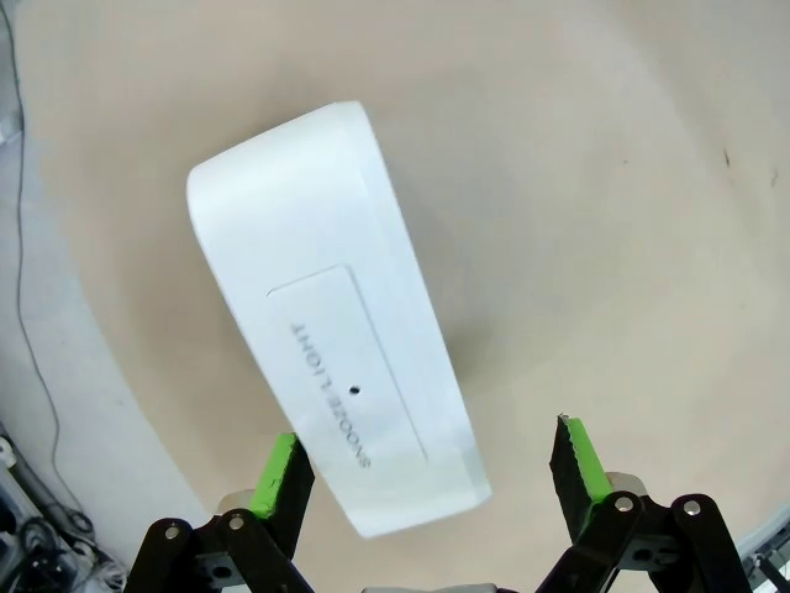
Quick check: width of the box (centimetres)? Tell me briefly.
It's about 4.6 centimetres across.
